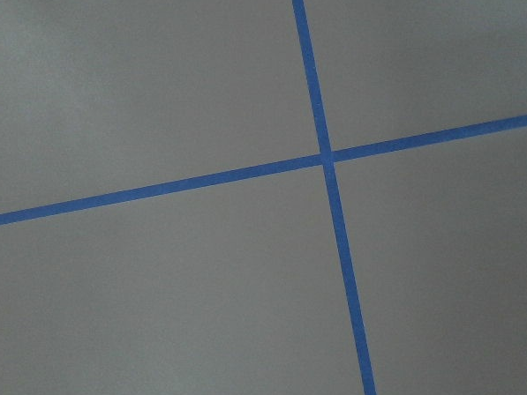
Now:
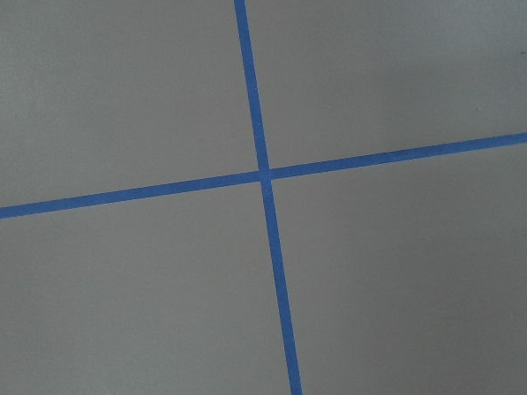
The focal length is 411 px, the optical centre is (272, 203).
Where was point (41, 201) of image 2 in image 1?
[105, 193]
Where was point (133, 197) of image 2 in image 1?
[194, 186]
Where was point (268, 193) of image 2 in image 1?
[331, 177]
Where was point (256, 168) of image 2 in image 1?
[317, 151]
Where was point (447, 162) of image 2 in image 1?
[524, 135]
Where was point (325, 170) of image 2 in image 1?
[391, 150]
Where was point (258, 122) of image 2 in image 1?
[318, 104]
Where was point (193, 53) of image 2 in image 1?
[248, 35]
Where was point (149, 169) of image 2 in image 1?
[209, 157]
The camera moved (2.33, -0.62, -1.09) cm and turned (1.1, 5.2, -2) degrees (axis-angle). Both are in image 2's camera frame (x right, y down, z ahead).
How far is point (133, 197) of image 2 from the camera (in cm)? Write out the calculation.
In image 1: (194, 186)
Lens distortion: small
Corrected for the turn = (194, 186) rotated by (-1.1, -5.2, 2) degrees = (155, 190)
Shift in x = 155 - 133 = 22 px
Pixels from centre = 155 - 272 = -117 px
Depth = (focal length · move right - pixels from centre · move ahead) / shift = (411 · 2.33 - (-117) · (-1.09)) / 22 = (957.63 - 127.53) / 22 = 830.1 / 22 = 37.7 cm
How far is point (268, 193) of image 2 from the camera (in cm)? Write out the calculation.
In image 1: (331, 177)
Lens distortion: small
Corrected for the turn = (331, 177) rotated by (-1.1, -5.2, 2) degrees = (294, 187)
Shift in x = 294 - 268 = 26 px
Pixels from centre = 294 - 272 = 22 px
Depth = (focal length · move right - pixels from centre · move ahead) / shift = (411 · 2.33 - 22 · (-1.09)) / 26 = (957.63 - (-23.98)) / 26 = 981.61 / 26 = 37.8 cm
